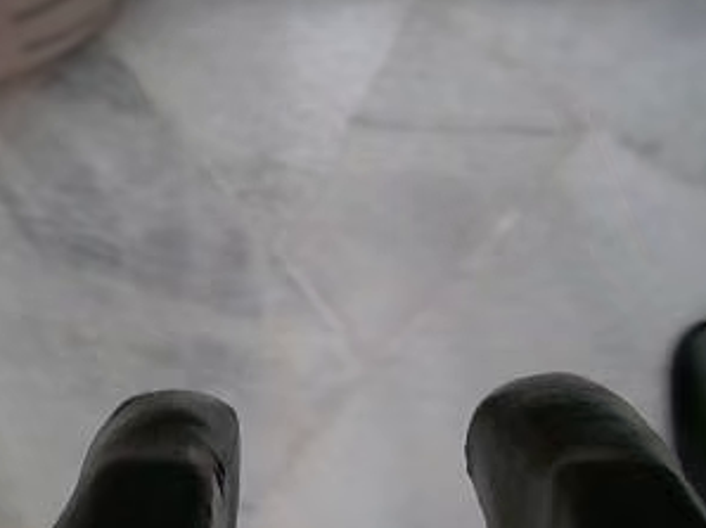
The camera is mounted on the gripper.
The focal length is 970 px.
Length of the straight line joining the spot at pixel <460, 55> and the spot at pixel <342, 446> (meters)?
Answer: 0.268
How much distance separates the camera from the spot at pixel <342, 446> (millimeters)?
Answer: 634
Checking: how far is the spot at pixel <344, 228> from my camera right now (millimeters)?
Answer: 641
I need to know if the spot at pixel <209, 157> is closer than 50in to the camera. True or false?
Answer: true
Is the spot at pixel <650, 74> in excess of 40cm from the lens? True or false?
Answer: true
